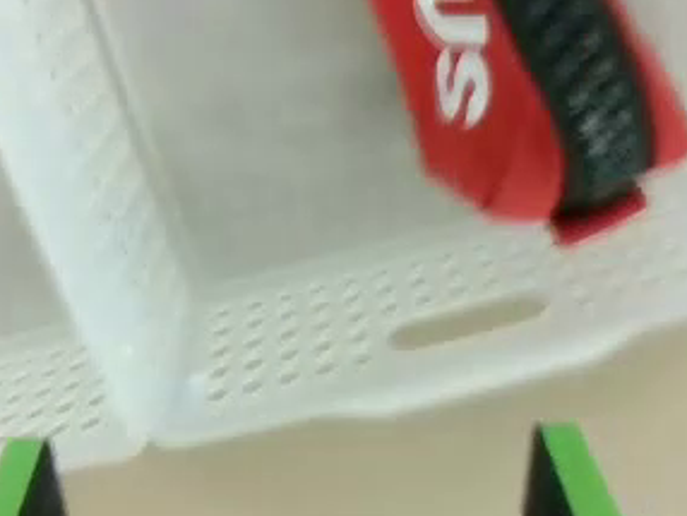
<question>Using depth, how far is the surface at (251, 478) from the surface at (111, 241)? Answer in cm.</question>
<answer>15.2 centimetres</answer>
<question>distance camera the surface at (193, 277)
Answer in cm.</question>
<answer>I'd say 32.5 centimetres.</answer>
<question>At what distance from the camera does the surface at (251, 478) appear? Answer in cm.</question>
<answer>It's 37.2 centimetres away.</answer>
